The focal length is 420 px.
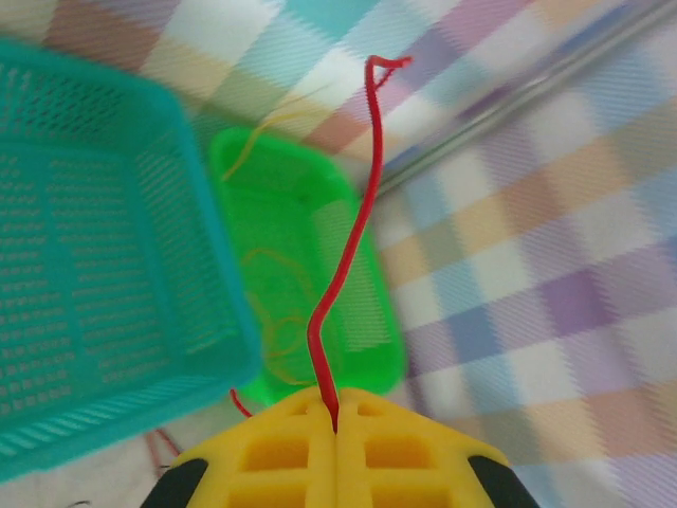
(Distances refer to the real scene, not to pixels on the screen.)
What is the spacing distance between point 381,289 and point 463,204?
25.5 cm

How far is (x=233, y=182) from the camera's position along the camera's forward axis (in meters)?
0.609

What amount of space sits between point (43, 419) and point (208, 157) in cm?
32.0

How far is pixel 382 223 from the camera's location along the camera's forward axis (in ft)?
2.881

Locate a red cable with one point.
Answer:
(349, 245)

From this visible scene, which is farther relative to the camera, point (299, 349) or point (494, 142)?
point (494, 142)

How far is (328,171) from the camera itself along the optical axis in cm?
66.8

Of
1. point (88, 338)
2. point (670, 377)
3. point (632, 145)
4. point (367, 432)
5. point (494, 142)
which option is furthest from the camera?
point (494, 142)

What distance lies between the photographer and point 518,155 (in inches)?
27.43

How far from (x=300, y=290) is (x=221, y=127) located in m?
0.262

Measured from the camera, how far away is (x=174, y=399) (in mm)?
347

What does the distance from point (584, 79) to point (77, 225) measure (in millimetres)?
731

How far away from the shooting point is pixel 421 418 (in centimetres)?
7.6

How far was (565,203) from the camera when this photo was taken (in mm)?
645

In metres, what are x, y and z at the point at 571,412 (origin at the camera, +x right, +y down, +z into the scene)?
(0.363, 0.238, 0.623)

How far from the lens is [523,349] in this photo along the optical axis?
676mm

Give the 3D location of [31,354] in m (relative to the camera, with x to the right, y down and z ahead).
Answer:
(-0.271, 0.089, 0.370)

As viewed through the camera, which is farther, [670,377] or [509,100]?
[509,100]
